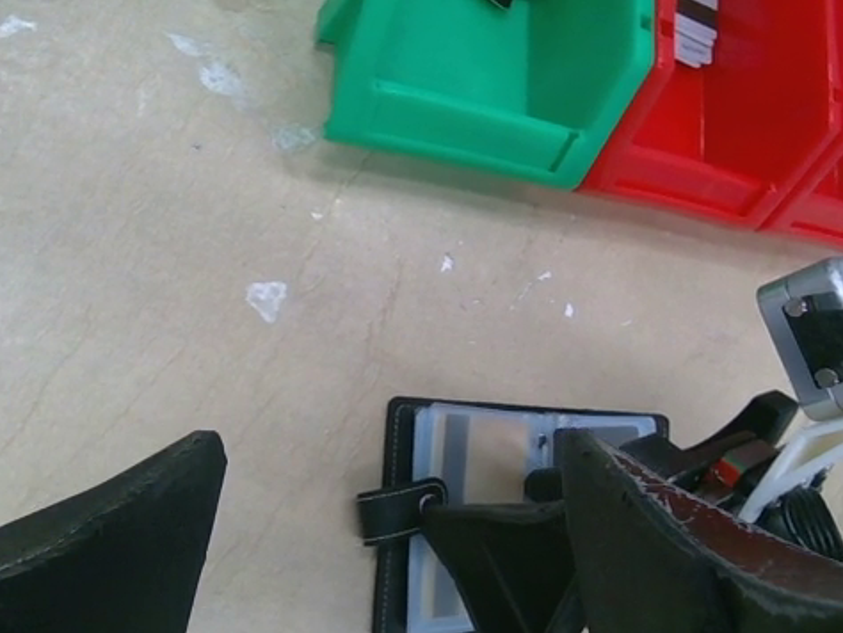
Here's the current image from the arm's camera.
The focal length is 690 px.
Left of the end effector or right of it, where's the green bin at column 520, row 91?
right
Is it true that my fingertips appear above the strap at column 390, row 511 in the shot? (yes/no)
yes
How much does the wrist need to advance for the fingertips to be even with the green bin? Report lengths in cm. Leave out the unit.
23.4
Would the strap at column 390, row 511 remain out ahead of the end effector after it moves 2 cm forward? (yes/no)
yes
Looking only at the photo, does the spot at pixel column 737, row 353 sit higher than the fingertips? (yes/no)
yes
